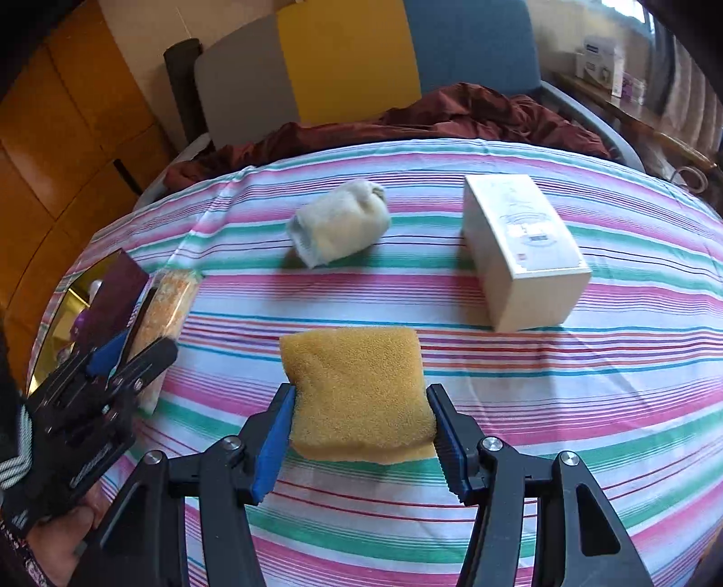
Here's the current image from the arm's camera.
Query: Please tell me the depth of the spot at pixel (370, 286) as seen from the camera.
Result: roughly 18.7 centimeters
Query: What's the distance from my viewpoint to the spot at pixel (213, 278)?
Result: roughly 22.4 centimeters
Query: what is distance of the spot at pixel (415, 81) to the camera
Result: roughly 55.4 centimeters
